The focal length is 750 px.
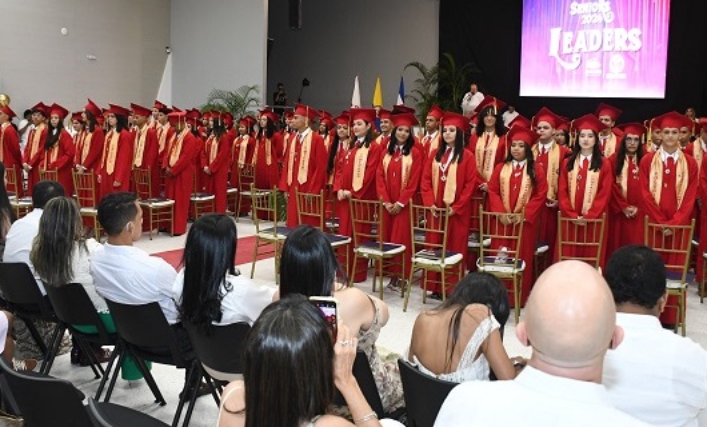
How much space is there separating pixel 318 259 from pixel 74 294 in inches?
57.2

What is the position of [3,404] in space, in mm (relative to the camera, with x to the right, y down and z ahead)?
(-1289, 705, 2745)

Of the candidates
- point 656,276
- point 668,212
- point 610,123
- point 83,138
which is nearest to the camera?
point 656,276

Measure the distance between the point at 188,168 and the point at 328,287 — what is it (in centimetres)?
747

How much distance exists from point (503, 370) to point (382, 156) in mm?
4610

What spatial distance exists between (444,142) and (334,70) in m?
13.4

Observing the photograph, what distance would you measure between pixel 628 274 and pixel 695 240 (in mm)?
5226

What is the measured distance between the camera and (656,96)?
575 inches

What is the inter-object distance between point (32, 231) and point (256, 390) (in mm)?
2966

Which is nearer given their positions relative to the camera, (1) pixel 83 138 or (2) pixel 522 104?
(1) pixel 83 138

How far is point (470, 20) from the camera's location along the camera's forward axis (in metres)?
16.8

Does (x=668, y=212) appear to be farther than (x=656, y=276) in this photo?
Yes

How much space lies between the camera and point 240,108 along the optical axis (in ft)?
52.7

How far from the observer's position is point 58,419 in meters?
2.40

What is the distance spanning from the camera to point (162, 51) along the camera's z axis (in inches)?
693

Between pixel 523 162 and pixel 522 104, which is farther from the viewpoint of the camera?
pixel 522 104

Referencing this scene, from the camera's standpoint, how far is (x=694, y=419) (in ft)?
6.98

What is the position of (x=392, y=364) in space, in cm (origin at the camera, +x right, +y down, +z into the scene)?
(17, 65, 323)

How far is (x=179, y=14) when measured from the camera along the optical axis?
17559 mm

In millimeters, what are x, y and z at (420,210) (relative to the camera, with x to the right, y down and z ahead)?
(636, -31, 7082)

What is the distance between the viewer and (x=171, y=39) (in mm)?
17753

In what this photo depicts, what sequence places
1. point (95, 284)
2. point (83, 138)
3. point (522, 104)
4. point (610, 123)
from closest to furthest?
point (95, 284)
point (610, 123)
point (83, 138)
point (522, 104)

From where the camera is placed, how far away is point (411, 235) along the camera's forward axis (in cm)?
650
